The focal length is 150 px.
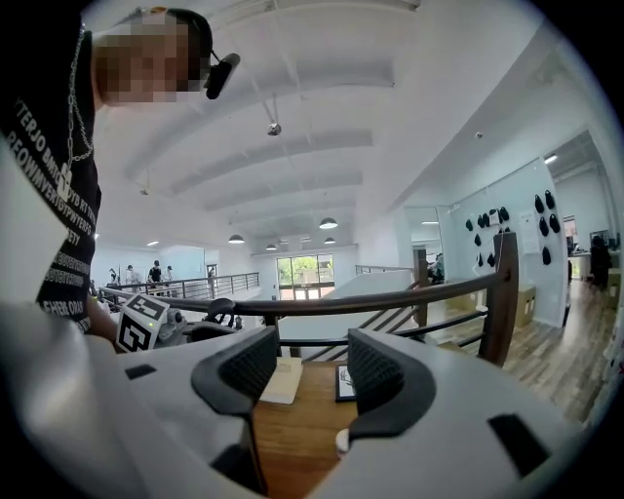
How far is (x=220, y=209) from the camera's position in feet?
14.552

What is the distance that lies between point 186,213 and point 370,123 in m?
5.727

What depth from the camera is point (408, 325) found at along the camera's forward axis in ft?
6.345

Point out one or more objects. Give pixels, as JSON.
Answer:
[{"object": "container", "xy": [341, 441]}]

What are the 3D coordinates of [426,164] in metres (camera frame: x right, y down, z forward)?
(1.257, -1.005, 1.226)

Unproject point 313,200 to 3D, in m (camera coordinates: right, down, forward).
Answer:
(0.032, -1.813, 4.669)

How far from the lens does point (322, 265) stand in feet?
17.719

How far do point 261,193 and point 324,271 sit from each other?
3.396m

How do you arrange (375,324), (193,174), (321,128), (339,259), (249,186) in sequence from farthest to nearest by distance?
(339,259)
(249,186)
(193,174)
(321,128)
(375,324)

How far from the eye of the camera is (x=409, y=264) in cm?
286.3

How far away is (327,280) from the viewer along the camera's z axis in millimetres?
5361

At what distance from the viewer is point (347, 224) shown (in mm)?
5377

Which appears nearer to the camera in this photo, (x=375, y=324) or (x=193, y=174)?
(x=375, y=324)

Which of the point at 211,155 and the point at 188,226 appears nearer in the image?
the point at 211,155

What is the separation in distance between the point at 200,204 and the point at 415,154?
5759 millimetres

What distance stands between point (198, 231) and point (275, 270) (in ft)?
10.439

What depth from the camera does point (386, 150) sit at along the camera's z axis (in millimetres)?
2096

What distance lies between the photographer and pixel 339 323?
1.992m
